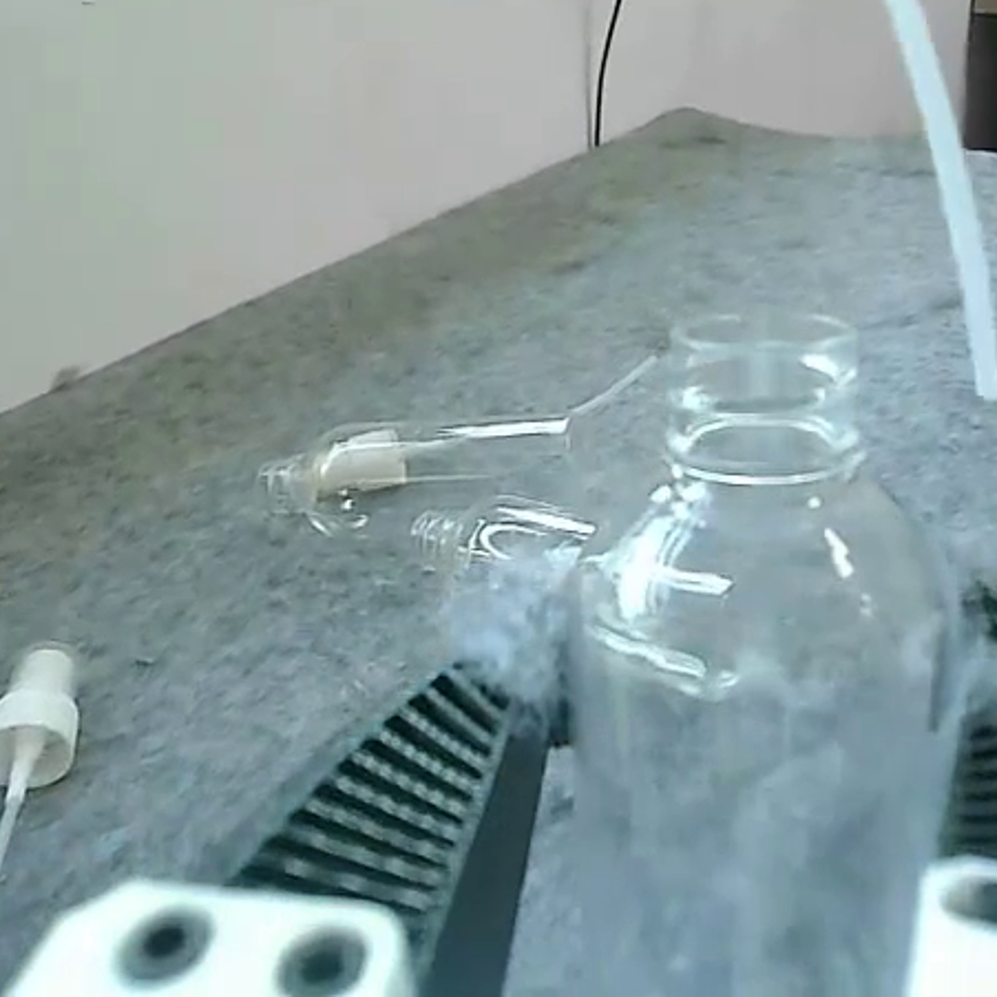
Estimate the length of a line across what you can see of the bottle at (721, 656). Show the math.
Physical size ≈ 4.2 cm
Edge pixels: (571, 656), (958, 656)
Size in the image = 958 - 571 = 387 px
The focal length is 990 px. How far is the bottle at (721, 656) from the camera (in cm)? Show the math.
Distance = focal length * physical size / size in the image = 990 * 4.2 / 387 = 10.7 cm
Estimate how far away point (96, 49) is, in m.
0.442
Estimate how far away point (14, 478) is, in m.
0.405
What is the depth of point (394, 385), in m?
0.440
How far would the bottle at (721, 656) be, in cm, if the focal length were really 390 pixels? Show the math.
Distance = focal length * physical size / size in the image = 390 * 4.2 / 387 = 4.2 cm
